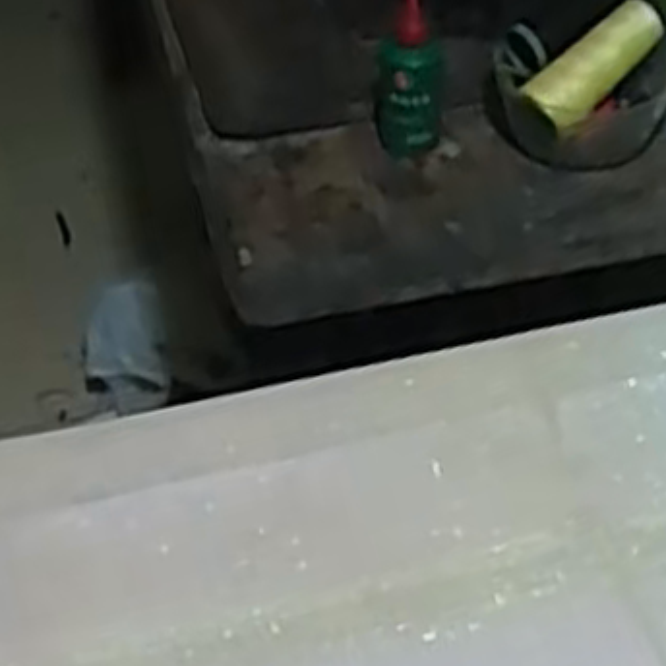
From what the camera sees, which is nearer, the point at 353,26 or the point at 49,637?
the point at 49,637

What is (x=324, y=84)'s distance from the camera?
97.3cm

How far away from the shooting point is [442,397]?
0.746 meters

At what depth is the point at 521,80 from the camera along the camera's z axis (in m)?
0.897

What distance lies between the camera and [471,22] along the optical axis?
1.006m

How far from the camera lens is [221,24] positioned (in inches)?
37.34

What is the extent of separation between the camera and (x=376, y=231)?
88.0 centimetres

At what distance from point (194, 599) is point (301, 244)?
0.276 metres

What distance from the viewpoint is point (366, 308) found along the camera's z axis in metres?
0.851

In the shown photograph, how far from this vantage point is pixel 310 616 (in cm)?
66.5

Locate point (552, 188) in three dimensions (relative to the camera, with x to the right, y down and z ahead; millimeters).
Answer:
(141, -93, 899)

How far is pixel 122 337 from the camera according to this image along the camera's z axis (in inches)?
68.71

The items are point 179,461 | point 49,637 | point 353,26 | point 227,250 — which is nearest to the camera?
point 49,637

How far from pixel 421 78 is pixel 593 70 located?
11.0 cm

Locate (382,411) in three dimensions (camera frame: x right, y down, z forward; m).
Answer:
(0.026, 0.041, 0.744)

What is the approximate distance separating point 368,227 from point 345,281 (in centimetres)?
4.5

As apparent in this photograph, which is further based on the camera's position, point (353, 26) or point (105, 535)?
point (353, 26)

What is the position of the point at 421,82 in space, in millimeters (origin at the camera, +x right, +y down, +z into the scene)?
(56, -159, 893)

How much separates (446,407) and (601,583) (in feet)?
0.421

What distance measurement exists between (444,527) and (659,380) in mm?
153

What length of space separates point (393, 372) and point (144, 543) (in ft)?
0.535

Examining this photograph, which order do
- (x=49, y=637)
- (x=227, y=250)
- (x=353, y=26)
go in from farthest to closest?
(x=353, y=26), (x=227, y=250), (x=49, y=637)

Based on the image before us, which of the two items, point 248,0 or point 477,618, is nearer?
point 477,618
